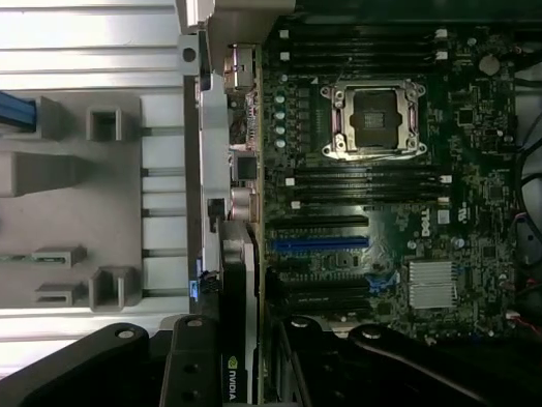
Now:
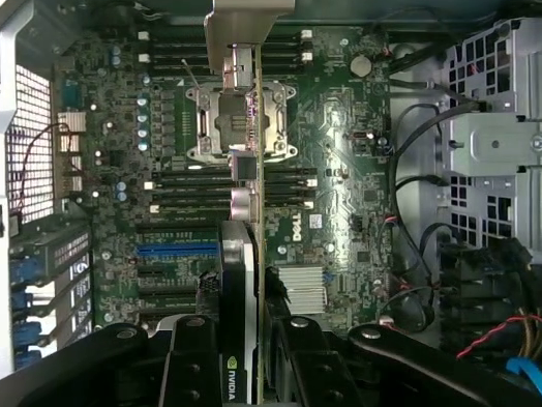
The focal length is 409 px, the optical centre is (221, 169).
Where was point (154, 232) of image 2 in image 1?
[289, 228]
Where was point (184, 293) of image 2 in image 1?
[317, 288]
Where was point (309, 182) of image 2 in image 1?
[443, 179]
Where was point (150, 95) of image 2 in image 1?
[285, 93]
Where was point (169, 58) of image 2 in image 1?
[303, 56]
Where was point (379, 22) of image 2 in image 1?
[514, 21]
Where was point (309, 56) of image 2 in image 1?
[445, 55]
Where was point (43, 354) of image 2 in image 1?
hidden
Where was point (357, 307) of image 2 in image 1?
[483, 301]
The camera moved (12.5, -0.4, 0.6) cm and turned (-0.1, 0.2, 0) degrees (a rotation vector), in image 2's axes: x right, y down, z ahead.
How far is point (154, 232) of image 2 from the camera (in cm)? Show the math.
Same point in image 1: (289, 228)
Lens distortion: small
With the camera's turn undone = (289, 228) rotated by (0.1, -0.2, 0) degrees = (288, 227)
Disparity in x = 288 - 154 = 134 px
Pixels from centre = 288 - 221 = 67 px
Depth = (focal length * move right - pixels from centre * move ahead) / disparity = (409 * 12.5 - 67 * 0.6) / 134 = (5112.5 - 40.2) / 134 = 5072.3 / 134 = 37.9 cm
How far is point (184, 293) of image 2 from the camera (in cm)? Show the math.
Same point in image 1: (317, 288)
Lens distortion: small
With the camera's turn undone = (317, 288) rotated by (0.1, -0.2, 0) degrees = (315, 287)
Disparity in x = 315 - 184 = 131 px
Pixels from centre = 315 - 221 = 94 px
Depth = (focal length * move right - pixels from centre * move ahead) / disparity = (409 * 12.5 - 94 * 0.6) / 131 = (5112.5 - 56.4) / 131 = 5056.1 / 131 = 38.6 cm
